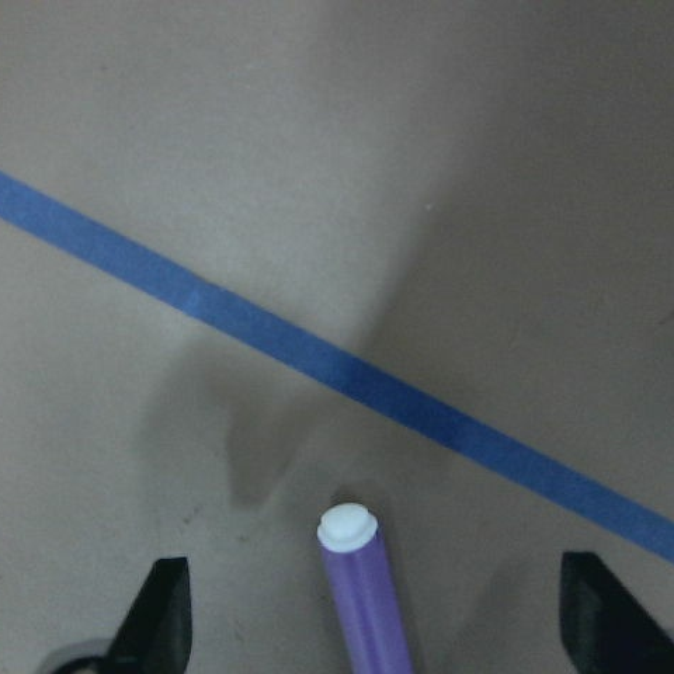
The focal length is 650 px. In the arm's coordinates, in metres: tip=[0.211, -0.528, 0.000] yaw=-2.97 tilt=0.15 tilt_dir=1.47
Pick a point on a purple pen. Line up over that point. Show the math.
Purple pen: at (353, 548)
Where the gripper would land: (371, 571)
Gap right in the image: about -0.005 m
Gap up in the image: about 0.007 m
Image right, in the arm's axes = (cos(yaw), sin(yaw)) = (cos(-2.97), sin(-2.97)) = (-0.985, -0.171)
Image up, in the arm's axes = (-sin(yaw), cos(yaw)) = (0.171, -0.985)
Move = gap right * image right + gap up * image up = -0.005 * (-0.985, -0.171) + 0.007 * (0.171, -0.985) = (0.006, -0.006) m
Target = tip + move = (0.211, -0.528) + (0.006, -0.006) = (0.217, -0.534) m
Length of the move = sqrt(0.006^2 + (-0.006)^2) = 0.008 m
Lined up before moving (within 0.02 m)? 0.008 < 0.02, so yes
